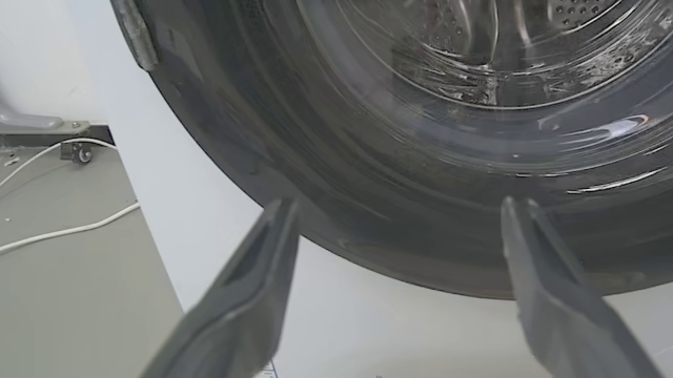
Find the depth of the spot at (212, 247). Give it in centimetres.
The camera is 46.1 cm from the spot at (212, 247).
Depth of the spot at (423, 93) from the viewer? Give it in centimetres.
Roughly 37.8 cm.
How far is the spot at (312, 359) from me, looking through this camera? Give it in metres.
I'd estimate 0.535 m.
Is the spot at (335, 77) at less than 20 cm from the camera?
No
